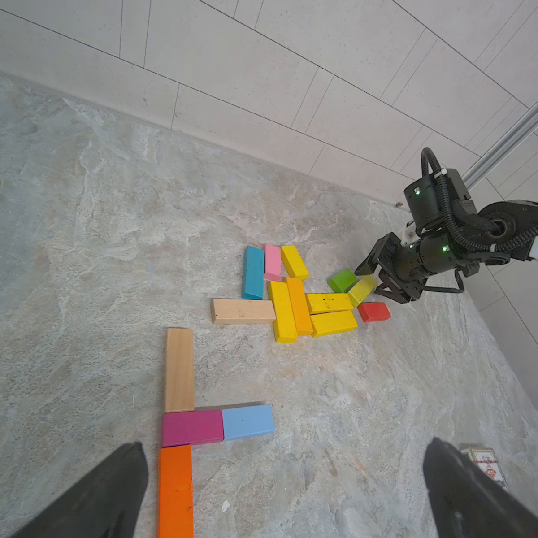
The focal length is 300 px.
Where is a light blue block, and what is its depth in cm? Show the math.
Pixel: (248, 421)
Opposite edges: (223, 425), (273, 418)
Size in the image = √((273 - 223)² + (425 - 418)²) = 50 px
Physical size ≈ 5.5 cm
Depth = focal length · physical size / size in the image = 300 · 5.5 / 50 = 33.0 cm
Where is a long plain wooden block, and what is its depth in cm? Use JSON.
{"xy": [180, 370], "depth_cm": 32.0}
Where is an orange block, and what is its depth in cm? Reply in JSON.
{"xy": [176, 489], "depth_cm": 26.6}
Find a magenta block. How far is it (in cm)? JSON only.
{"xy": [193, 427], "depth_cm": 29.7}
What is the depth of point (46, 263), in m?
0.325
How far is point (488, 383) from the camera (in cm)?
57.8
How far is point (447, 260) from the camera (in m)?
0.435
